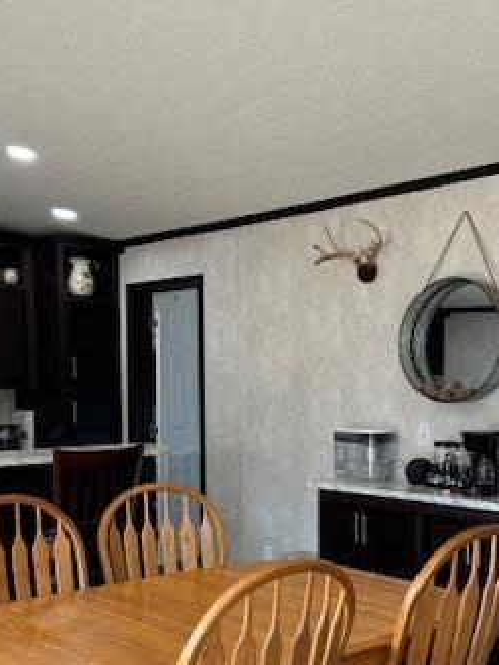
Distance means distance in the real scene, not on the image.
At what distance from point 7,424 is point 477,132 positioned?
4.25 metres

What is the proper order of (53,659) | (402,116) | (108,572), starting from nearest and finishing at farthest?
(53,659) < (108,572) < (402,116)

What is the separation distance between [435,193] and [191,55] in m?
1.64

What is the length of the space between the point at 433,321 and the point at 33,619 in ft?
9.21

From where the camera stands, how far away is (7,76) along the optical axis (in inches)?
161

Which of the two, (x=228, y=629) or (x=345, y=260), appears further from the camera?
(x=345, y=260)

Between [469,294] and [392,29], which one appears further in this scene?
[469,294]

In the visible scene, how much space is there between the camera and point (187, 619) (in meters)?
2.53

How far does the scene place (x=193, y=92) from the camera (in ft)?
13.3

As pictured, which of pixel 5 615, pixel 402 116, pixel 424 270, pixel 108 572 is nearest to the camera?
pixel 5 615

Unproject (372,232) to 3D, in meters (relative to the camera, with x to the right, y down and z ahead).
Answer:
(0.65, -0.53, 5.15)

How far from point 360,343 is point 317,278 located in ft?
1.64

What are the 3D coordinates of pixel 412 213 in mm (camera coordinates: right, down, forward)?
(829, -596, 4934)

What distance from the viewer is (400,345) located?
488cm

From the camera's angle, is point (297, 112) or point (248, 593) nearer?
point (248, 593)

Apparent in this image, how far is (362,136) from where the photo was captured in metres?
4.37

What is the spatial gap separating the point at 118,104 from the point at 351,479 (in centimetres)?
210

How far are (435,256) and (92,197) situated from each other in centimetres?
219

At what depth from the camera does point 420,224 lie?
4889 millimetres

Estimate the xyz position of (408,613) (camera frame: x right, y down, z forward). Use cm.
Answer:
(38, 66, 222)

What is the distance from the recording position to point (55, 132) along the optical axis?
188 inches

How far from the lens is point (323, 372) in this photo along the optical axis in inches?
212

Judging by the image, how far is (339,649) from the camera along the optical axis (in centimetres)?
202
